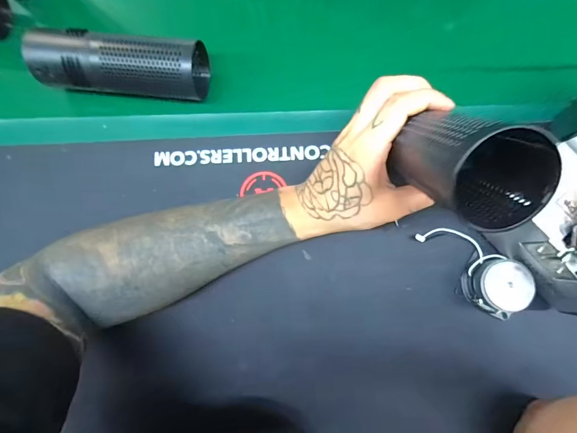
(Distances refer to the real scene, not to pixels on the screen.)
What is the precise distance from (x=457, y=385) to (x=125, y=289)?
1.002 ft

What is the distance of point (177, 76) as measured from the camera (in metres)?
0.31

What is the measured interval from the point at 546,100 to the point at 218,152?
0.34 metres

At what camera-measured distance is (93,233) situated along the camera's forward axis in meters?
0.26

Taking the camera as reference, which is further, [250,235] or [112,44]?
[112,44]

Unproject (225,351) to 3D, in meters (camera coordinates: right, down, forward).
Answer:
(-0.058, 0.124, 0.301)

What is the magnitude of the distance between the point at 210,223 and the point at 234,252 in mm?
31

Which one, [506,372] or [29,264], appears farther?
[506,372]

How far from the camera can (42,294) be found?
0.23 metres

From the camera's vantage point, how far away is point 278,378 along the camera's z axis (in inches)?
11.99

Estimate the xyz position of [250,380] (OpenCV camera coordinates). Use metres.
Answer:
(-0.035, 0.150, 0.298)

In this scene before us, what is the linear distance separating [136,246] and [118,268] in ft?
0.07

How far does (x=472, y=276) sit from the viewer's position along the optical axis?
0.978ft

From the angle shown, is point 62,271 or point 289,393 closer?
point 62,271

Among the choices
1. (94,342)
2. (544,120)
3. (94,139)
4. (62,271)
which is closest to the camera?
(62,271)

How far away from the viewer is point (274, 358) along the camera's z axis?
1.007 ft

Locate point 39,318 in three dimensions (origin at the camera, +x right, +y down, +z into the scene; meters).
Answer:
(-0.167, 0.068, 0.219)

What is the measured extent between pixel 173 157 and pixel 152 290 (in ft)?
0.47

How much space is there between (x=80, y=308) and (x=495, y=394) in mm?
360

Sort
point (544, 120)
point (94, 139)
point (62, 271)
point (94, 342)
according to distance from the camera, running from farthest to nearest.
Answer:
point (94, 139), point (544, 120), point (94, 342), point (62, 271)

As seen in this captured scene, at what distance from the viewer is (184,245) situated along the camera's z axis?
0.26m

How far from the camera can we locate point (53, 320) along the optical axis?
225mm

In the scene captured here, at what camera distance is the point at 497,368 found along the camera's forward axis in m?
0.29
